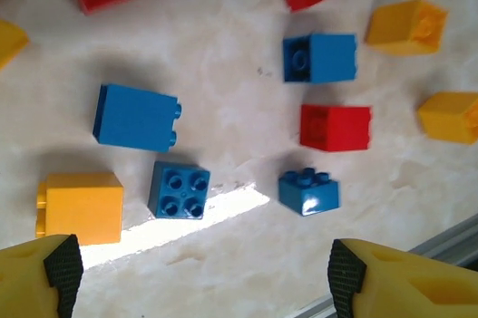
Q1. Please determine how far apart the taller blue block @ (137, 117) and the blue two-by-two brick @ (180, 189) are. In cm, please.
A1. 5.3 cm

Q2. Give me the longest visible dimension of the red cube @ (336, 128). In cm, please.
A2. 4.8 cm

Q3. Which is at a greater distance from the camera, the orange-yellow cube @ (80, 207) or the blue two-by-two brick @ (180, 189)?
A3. The blue two-by-two brick

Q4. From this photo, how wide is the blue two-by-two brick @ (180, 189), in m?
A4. 0.034 m

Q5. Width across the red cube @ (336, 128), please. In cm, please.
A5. 3.1 cm

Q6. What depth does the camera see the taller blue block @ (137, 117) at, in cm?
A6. 19.0 cm

